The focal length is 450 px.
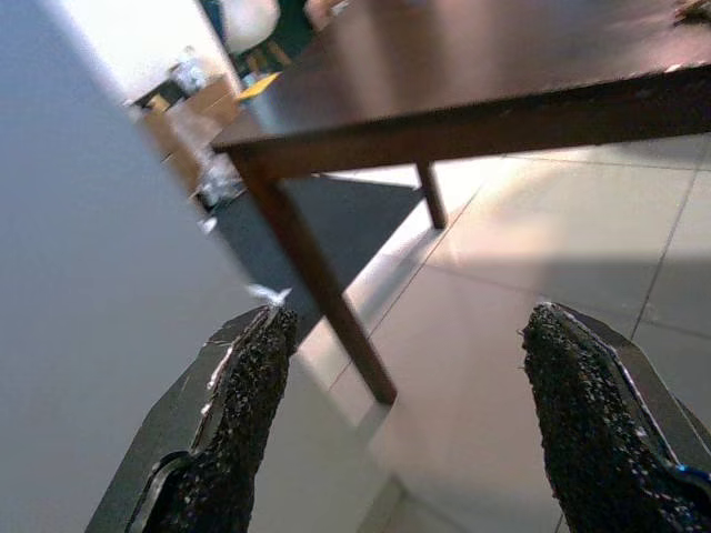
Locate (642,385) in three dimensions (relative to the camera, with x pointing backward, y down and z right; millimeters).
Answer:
(-74, 20, 46)

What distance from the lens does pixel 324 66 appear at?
0.77 metres

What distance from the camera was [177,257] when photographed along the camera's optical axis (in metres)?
0.44

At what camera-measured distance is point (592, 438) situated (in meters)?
0.08

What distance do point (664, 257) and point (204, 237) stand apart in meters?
1.10

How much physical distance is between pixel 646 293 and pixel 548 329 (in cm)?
111.9

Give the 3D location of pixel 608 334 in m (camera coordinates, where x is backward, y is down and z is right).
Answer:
(-0.088, 0.013, 0.048)

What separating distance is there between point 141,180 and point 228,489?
0.39m

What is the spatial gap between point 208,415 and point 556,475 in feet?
0.23

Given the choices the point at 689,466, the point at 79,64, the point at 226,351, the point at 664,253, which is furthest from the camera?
the point at 664,253

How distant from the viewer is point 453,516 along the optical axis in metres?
0.81

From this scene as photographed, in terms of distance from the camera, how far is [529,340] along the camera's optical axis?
11.0 centimetres

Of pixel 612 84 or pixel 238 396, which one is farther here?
pixel 612 84

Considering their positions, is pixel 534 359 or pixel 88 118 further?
pixel 88 118

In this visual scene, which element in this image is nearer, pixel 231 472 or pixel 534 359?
pixel 231 472

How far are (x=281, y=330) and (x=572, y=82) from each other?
1.218 ft

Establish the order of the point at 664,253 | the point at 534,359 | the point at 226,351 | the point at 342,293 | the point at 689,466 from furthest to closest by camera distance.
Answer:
the point at 664,253 > the point at 342,293 > the point at 534,359 > the point at 226,351 > the point at 689,466

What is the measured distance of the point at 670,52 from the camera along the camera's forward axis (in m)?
0.35

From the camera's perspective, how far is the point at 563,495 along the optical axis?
0.288ft

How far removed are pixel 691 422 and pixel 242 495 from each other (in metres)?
0.07

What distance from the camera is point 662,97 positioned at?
349 mm

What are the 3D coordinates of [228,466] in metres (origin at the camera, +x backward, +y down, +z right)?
(-0.073, 0.033, -0.021)

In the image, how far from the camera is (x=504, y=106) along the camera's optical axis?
0.41 m
